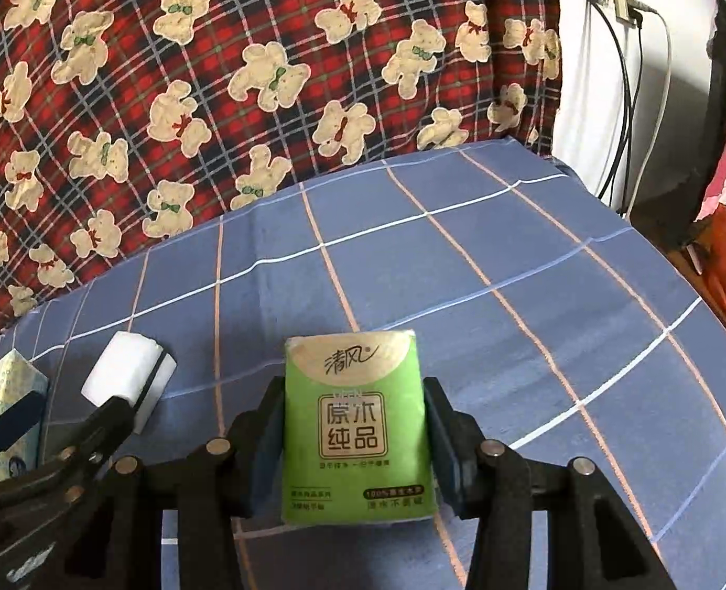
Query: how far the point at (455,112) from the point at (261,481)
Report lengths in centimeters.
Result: 37.6 centimeters
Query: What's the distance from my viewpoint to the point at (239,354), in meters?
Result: 0.184 meters
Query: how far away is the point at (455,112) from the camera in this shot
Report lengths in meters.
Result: 0.313 meters
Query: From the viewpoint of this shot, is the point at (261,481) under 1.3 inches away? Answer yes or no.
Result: No
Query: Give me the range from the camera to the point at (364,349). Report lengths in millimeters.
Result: 111 millimeters
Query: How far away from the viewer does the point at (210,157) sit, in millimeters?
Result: 269 millimeters
